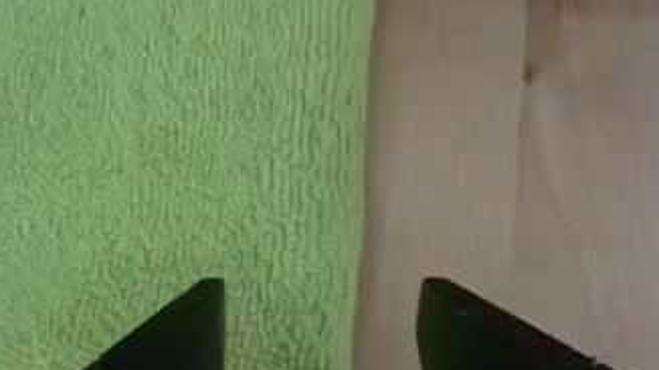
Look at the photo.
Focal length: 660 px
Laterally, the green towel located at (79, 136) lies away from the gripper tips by 5.9 cm to the left.
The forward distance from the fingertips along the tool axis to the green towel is 7.4 cm.
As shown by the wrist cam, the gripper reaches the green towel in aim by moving up.
